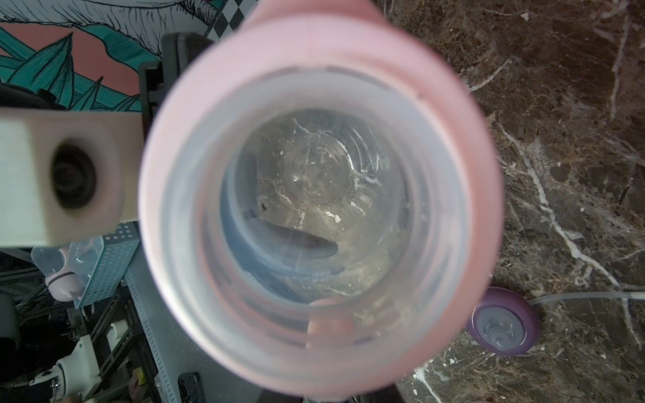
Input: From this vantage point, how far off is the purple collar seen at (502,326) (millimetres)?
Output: 246mm
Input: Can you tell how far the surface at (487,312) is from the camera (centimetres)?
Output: 25.3cm
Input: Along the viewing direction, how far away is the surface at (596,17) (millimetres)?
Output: 227mm
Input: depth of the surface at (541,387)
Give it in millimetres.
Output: 249mm
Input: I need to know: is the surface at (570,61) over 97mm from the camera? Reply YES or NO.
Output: YES
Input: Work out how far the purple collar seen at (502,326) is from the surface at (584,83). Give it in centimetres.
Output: 23.7cm
